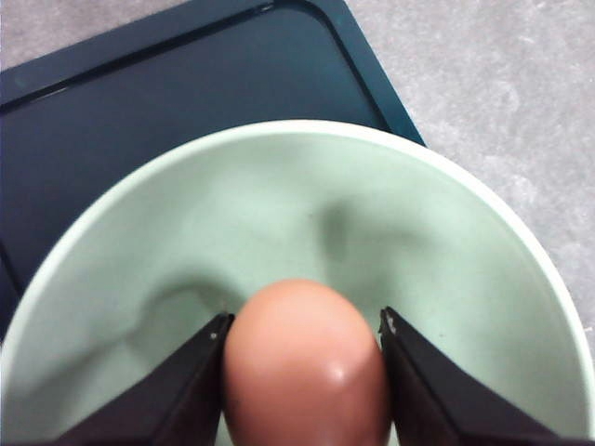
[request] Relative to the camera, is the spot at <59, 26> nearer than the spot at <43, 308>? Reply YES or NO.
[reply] NO
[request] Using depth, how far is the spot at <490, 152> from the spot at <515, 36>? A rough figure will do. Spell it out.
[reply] Six centimetres
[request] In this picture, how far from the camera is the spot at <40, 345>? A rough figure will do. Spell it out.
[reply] Ten centimetres
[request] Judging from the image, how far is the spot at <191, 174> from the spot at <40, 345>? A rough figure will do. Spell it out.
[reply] Five centimetres
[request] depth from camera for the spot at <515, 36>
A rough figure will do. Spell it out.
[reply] Nineteen centimetres
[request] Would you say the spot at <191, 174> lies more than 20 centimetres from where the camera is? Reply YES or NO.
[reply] NO
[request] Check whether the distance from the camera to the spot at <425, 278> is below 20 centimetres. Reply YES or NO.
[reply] YES
